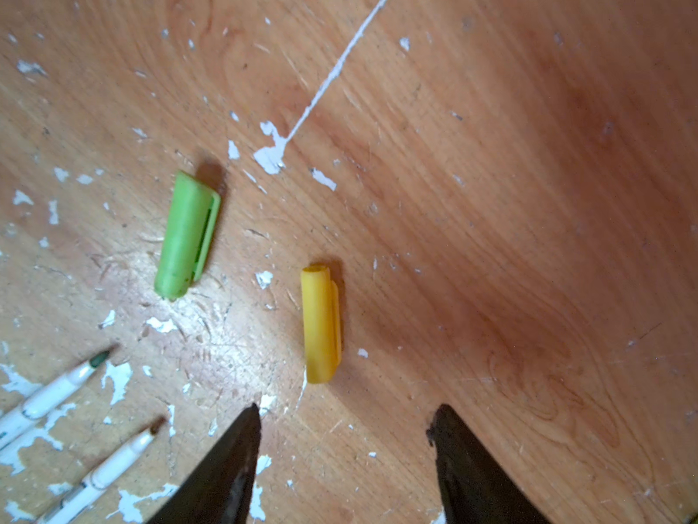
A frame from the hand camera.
From the camera's view, to which side is the green pen cap at [195, 204] displaced from the gripper, right or left?
Answer:
Left
Which edge should a side-to-side scan start from, right or left, if the green pen cap at [195, 204] is meant to come ahead of the yellow cap at [320, 293]?
Answer:
Left
